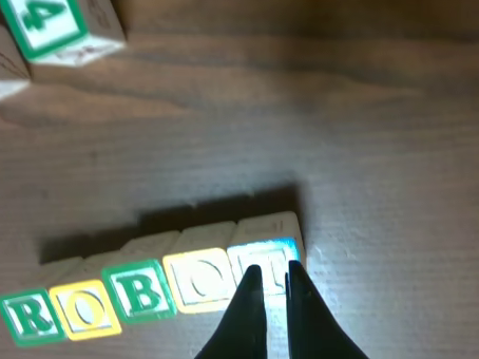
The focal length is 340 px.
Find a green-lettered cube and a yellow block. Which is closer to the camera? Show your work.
Green-lettered cube: at (59, 11), depth ≈ 13.1 cm
Yellow block: at (80, 299), depth ≈ 16.2 cm
Compare the depths: 13.1 < 16.2
Closer: green-lettered cube
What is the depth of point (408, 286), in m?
0.176
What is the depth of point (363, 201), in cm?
16.8
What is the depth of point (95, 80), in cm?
16.7
